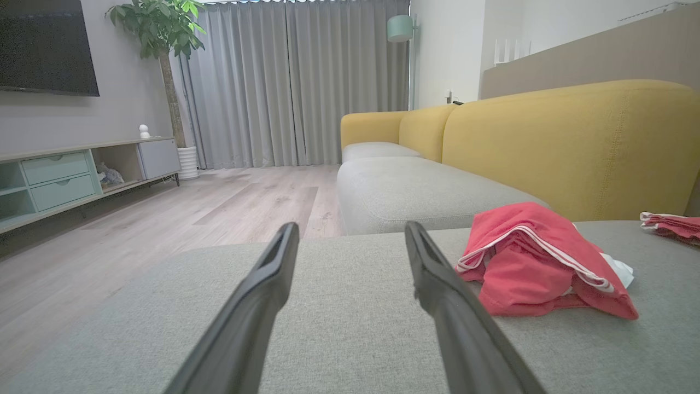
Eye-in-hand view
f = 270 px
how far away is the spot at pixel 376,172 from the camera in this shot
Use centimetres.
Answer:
114.0 cm
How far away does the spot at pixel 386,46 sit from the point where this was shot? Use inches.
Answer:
134.3 in
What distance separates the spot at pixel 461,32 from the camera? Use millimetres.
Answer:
1992 mm
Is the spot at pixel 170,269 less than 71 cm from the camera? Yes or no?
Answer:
yes
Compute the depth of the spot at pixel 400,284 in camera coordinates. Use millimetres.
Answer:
332 mm
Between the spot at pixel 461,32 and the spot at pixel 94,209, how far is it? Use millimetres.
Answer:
3153 mm
